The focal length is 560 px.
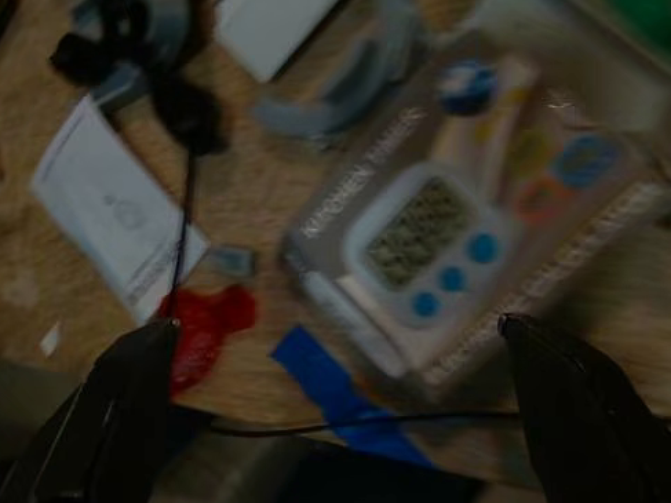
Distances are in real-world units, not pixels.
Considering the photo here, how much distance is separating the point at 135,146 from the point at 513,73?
14.6 cm

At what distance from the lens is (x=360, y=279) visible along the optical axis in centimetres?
14.8

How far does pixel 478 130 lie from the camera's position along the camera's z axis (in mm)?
132

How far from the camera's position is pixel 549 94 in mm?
126

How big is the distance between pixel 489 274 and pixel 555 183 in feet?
0.080

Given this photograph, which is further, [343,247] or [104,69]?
[104,69]

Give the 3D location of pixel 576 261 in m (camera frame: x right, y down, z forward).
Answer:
(0.051, 0.002, 0.121)

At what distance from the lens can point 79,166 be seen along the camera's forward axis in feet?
0.749

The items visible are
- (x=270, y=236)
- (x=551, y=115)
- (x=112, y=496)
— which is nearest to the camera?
(x=112, y=496)

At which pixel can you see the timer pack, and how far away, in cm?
[477,241], 13.2 cm

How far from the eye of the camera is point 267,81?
179 mm

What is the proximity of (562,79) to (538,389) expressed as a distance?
0.069 m

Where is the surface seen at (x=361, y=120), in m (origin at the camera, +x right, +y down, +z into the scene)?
(0.007, -0.037, 0.158)

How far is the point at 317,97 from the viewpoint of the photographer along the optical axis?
0.546 feet

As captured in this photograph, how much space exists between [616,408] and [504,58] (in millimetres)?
84

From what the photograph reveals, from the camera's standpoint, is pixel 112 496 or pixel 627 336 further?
pixel 627 336

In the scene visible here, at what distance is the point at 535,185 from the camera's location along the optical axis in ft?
0.411

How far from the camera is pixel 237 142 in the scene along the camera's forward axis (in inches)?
7.40
